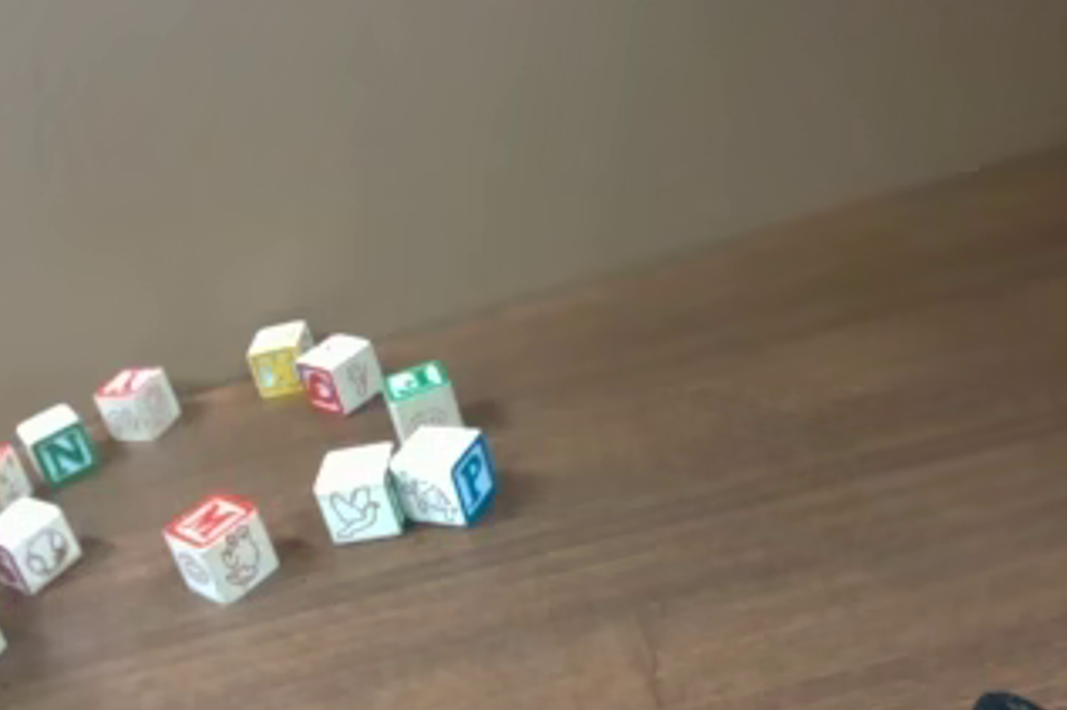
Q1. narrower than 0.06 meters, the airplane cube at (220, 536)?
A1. Yes.

